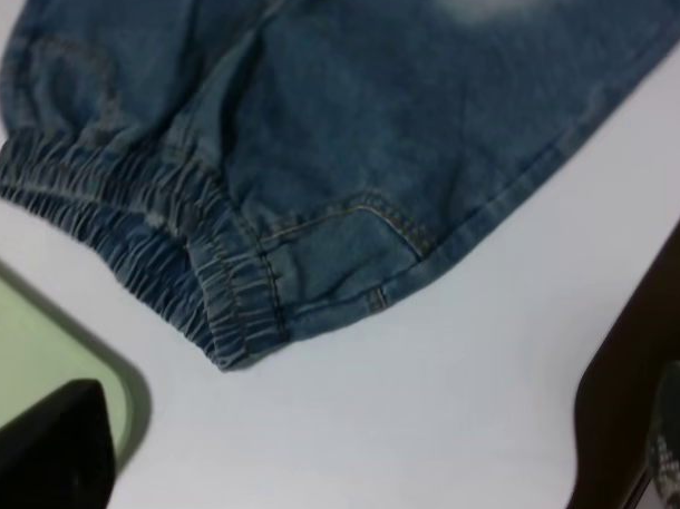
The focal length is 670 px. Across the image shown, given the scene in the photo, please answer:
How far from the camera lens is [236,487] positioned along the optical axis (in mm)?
343

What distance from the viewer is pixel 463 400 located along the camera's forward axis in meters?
0.337

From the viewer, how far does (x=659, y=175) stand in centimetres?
36.0

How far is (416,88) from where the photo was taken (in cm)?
38.1

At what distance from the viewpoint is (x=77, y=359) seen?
0.376 metres

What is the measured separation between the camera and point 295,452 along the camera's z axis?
34.3 centimetres

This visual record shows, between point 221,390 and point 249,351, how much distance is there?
0.093 ft

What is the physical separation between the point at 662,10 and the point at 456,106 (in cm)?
12.6

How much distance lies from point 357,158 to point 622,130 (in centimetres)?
14.6

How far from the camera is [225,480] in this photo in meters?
0.345

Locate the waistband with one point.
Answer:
(155,219)

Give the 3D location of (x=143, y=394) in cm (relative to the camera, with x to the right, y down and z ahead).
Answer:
(-10.6, 7.6, 36.8)

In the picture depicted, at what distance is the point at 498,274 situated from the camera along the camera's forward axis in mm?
355

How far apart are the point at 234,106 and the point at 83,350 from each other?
16.0cm

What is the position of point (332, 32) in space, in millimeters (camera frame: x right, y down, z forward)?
(-4, -129, 395)
